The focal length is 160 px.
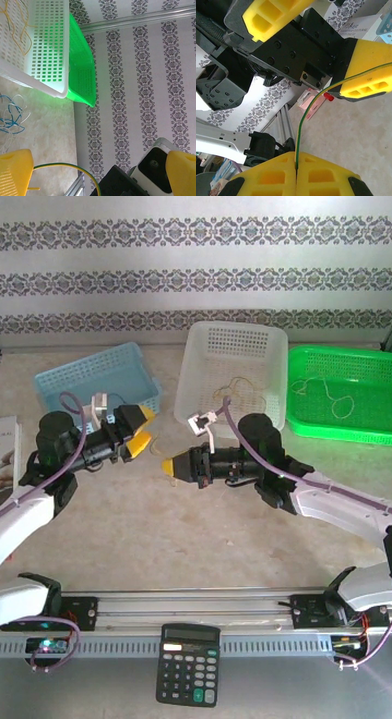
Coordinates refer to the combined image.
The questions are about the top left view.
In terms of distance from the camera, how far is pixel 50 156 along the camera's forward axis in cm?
50.7

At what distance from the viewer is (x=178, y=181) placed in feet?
0.267

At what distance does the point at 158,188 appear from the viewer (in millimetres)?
166

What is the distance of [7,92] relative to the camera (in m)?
0.349

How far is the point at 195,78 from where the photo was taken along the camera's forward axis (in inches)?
28.49

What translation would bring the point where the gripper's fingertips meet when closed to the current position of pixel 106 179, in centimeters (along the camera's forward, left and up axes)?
(9.8, -1.0, -6.3)

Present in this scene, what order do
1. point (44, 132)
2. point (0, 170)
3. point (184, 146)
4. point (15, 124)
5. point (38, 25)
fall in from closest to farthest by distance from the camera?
1. point (0, 170)
2. point (15, 124)
3. point (38, 25)
4. point (44, 132)
5. point (184, 146)

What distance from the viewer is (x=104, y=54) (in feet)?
2.694

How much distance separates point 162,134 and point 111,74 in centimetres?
37.3

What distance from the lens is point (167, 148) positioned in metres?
0.158

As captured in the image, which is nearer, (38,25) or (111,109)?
(38,25)

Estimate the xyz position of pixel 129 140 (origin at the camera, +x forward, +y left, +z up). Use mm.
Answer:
(767, -152, -202)

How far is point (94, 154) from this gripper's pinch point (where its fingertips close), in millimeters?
742

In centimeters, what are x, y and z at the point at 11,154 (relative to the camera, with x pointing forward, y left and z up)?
(8.4, 4.6, -3.0)

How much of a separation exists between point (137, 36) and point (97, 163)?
652mm

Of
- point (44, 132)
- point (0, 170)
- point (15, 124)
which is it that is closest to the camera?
point (0, 170)

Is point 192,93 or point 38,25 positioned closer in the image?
point 38,25

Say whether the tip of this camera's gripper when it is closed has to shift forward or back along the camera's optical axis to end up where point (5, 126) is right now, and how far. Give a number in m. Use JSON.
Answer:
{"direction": "forward", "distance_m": 0.241}

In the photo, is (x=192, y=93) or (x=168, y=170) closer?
(x=168, y=170)

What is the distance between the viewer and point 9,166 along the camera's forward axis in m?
0.072

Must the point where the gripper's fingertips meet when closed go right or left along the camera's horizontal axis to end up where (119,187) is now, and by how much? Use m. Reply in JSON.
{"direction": "right", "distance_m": 0.024}

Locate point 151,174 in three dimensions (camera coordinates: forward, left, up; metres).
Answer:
(0.169, -0.056, -0.081)

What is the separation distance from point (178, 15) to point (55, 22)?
60.0cm

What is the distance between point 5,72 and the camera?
0.215 meters

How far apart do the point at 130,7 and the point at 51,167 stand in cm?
71.5

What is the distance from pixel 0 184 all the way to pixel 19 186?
0.058ft

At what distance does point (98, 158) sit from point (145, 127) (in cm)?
27.6
